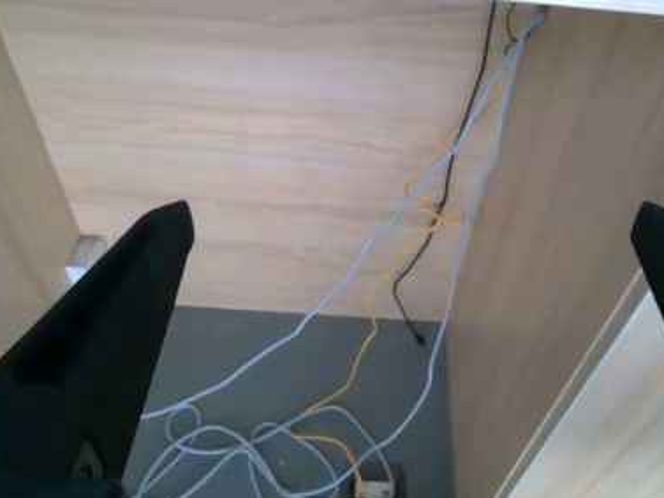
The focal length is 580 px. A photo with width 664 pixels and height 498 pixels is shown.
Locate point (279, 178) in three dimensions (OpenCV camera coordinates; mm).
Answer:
(-94, -130, 1104)

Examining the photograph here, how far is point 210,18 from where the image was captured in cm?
89.2

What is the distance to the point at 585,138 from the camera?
60.3 cm

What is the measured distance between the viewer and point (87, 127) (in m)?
1.058

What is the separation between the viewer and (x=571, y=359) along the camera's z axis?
1.976 ft

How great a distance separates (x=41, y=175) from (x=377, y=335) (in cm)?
75.1

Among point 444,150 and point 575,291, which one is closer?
point 575,291

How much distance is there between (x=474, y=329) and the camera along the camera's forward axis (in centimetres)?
105.6

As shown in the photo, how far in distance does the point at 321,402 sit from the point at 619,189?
0.865 metres

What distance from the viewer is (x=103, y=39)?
3.065 feet

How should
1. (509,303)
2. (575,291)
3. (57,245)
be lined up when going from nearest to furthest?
(575,291) → (509,303) → (57,245)

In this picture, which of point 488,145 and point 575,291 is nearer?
point 575,291

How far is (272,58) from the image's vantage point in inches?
36.60

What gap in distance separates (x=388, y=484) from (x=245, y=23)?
0.865 meters

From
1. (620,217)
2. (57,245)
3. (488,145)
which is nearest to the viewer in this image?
(620,217)

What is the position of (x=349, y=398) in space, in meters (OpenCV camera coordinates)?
(0.042, 0.319, 1.251)

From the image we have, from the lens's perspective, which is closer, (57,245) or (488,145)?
(488,145)

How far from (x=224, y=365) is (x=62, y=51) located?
2.279ft

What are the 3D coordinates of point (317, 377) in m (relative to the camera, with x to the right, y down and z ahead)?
(-0.026, 0.280, 1.282)

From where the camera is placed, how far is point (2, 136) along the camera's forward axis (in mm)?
958

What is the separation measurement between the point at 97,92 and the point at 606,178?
0.819 m

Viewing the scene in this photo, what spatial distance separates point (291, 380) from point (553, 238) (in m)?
0.755

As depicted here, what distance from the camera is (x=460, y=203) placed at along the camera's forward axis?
1.078 meters
